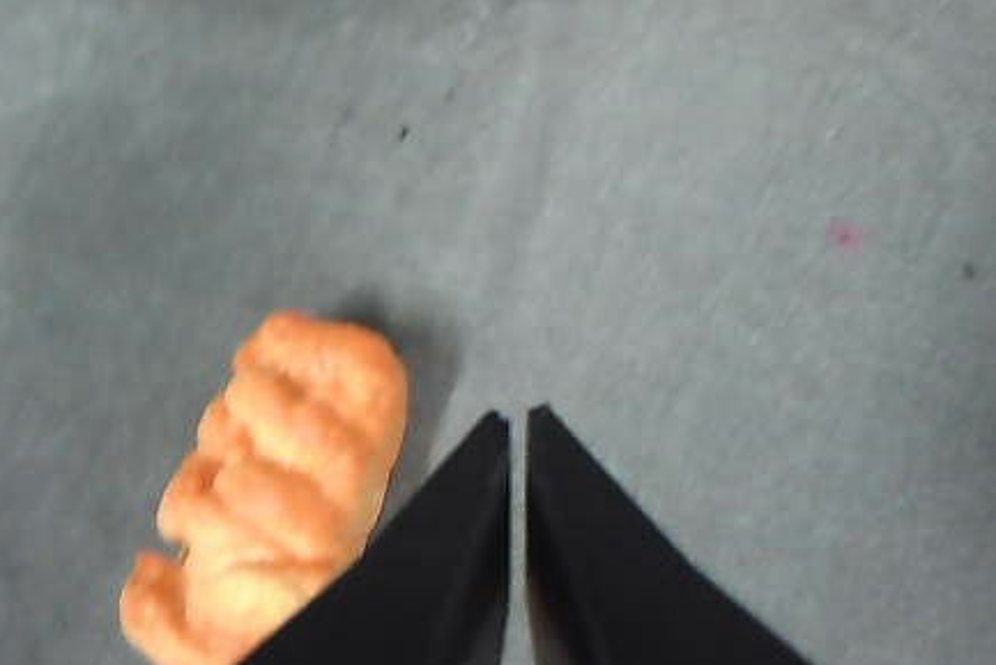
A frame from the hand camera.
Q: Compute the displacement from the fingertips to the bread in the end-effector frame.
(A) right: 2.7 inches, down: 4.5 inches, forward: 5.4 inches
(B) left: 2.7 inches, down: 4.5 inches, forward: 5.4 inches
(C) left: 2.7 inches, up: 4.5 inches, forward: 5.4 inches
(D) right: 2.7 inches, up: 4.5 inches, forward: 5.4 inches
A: B
